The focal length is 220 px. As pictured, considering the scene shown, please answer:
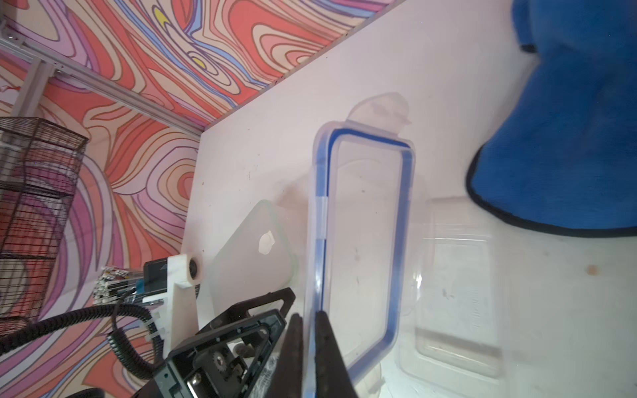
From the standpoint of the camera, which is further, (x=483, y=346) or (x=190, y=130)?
(x=190, y=130)

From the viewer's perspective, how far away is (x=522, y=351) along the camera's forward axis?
0.645 ft

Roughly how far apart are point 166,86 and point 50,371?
683 millimetres

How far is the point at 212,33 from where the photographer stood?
0.477 metres

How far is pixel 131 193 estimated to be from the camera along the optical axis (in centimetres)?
64.0

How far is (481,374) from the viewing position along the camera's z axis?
21.0cm

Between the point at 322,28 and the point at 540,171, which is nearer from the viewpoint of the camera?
the point at 540,171

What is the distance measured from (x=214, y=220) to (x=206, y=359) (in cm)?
45.7

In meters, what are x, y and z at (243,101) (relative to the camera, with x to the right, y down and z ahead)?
(-0.189, -0.269, 0.661)

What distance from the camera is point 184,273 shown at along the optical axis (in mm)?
225

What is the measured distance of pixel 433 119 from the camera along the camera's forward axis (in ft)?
0.957

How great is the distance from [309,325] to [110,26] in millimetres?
695

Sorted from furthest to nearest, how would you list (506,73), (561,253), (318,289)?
(506,73) → (561,253) → (318,289)

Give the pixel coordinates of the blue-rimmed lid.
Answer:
[365, 248]

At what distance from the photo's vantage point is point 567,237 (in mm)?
195

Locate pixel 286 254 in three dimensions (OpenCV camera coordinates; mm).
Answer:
(-29, 68, 298)

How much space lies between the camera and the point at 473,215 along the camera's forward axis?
0.790 feet

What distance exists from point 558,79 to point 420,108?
13.0 centimetres
